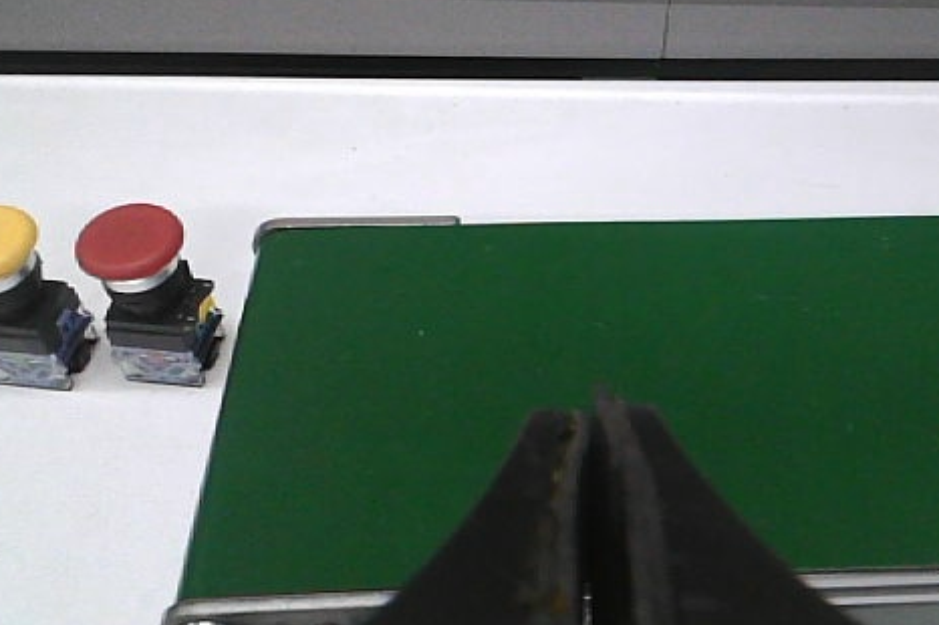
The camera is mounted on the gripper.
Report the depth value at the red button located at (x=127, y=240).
Around 375 mm
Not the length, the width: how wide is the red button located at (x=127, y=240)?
Around 38 mm
